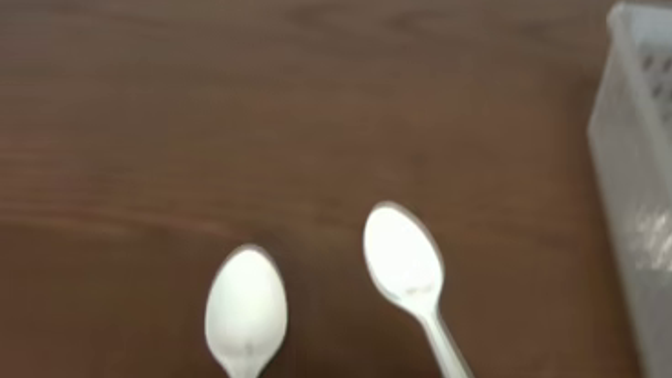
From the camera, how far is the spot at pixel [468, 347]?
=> ~28.3 cm
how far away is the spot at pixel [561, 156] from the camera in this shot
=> ~38.8 cm
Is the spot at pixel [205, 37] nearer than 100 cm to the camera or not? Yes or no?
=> yes
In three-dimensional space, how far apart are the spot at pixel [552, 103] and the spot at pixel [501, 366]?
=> ~23.2 cm
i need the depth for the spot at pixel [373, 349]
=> ~28.2 cm
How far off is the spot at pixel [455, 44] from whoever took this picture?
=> ~49.0 cm
